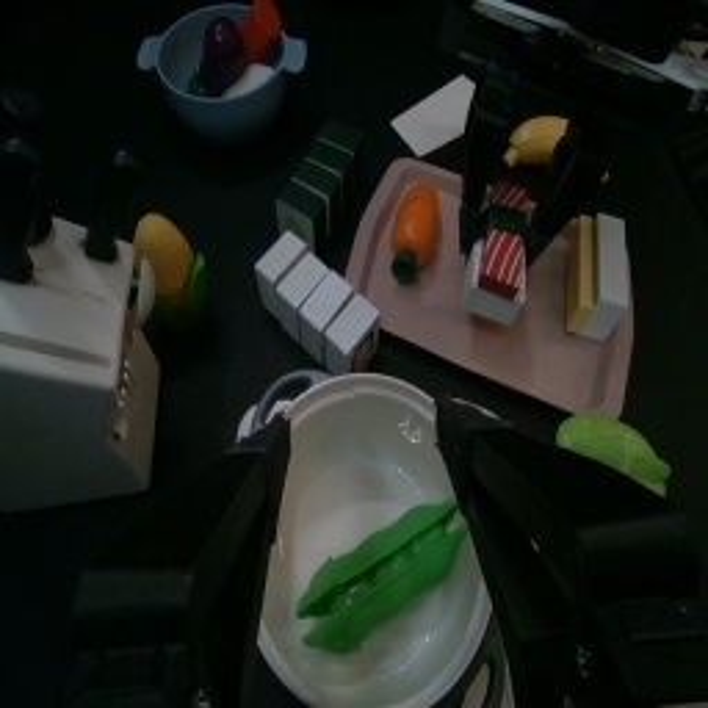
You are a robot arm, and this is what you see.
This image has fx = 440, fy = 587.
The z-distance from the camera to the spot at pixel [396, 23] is 52.7 cm.
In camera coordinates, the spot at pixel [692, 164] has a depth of 43.8 cm.
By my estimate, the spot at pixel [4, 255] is 19.2 cm from the camera.
